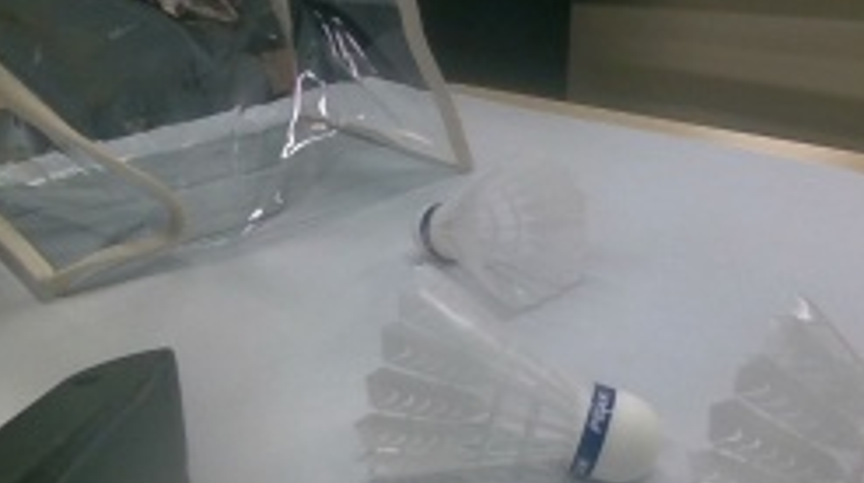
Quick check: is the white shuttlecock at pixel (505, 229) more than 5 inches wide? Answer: no
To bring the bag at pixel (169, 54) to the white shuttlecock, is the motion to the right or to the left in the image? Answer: right
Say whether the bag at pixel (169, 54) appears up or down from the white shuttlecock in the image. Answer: up
